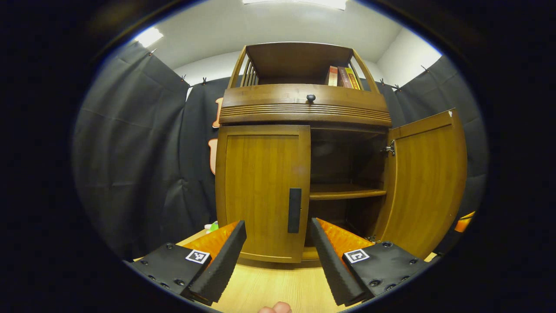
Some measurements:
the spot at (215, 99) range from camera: 973 millimetres
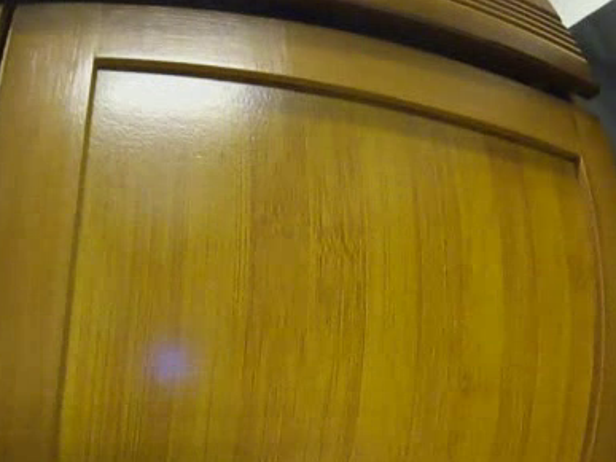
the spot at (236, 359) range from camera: 143 millimetres
